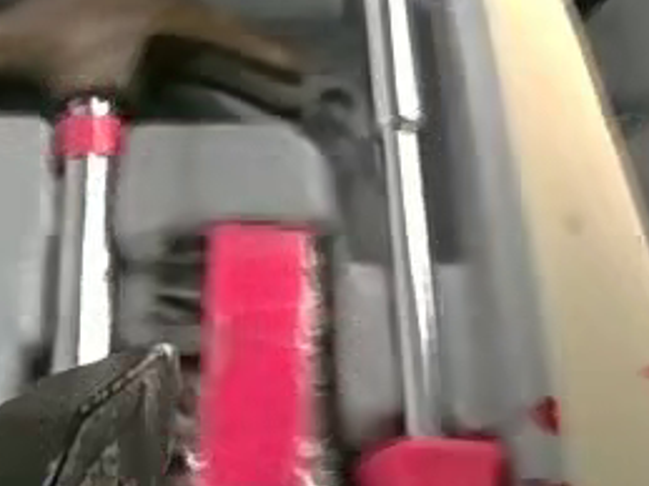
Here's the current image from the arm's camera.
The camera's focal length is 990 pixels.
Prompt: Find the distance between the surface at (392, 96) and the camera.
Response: around 0.177m

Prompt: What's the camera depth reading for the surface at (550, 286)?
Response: around 0.181m

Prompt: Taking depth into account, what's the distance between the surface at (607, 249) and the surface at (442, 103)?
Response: around 0.042m

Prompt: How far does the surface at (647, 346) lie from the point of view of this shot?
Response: around 0.178m

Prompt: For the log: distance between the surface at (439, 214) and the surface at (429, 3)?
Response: around 0.045m

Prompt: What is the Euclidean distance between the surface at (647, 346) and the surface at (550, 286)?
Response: around 0.021m

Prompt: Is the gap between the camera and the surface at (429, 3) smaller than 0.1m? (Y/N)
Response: N

